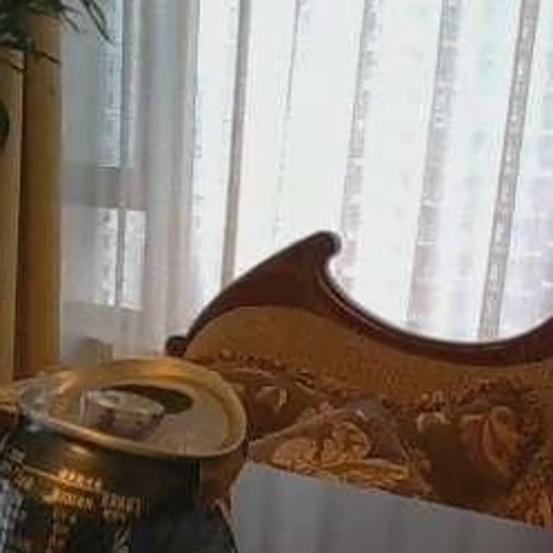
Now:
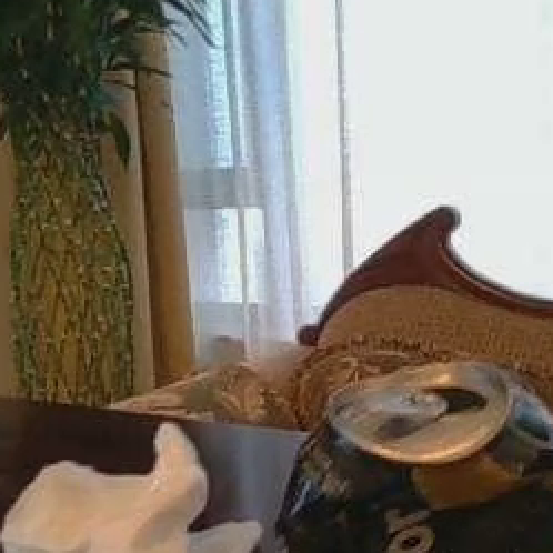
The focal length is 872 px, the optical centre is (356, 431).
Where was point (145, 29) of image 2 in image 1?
[37, 11]
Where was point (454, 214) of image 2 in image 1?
[334, 240]
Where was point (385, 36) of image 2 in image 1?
[286, 57]
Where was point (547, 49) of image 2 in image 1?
[442, 94]
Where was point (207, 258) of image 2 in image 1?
[83, 256]
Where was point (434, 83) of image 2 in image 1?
[330, 110]
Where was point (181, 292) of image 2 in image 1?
[49, 287]
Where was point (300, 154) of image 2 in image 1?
[190, 162]
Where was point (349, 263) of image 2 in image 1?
[227, 277]
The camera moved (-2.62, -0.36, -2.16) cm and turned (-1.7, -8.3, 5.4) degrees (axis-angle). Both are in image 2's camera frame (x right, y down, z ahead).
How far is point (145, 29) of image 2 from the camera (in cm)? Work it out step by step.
Match in image 1: (37, 11)
Lens distortion: too large to triangulate
Estimated depth ~ 208.7 cm
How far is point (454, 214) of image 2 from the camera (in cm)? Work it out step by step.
Match in image 1: (334, 240)
Lens distortion: small
With the camera's turn undone = (334, 240) rotated by (1.7, 8.3, -5.4) degrees = (442, 209)
Parallax in x = 442 - 454 = -12 px
Pixels from centre = 442 - 356 = 86 px
Depth = (focal length * move right - pixels from centre * move ahead) / parallax = (872 * (-2.62) - 86 * (-2.16)) / (-12) = (-2284.64 - (-185.76)) / (-12) = -2098.88 / (-12) = 174.9 cm
